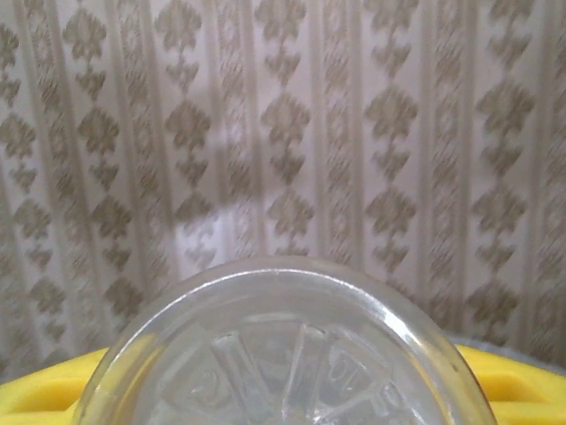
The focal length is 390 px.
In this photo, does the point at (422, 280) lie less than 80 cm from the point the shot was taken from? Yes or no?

Yes

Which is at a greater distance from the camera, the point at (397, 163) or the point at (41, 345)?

Of the point at (397, 163) and the point at (41, 345), the one farther from the camera is the point at (41, 345).

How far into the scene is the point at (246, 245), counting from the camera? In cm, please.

Relative to the camera, the point at (246, 245) sits at a depth of 58.9 cm.

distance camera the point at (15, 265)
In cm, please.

The depth of the point at (15, 265) is 65.1 cm.

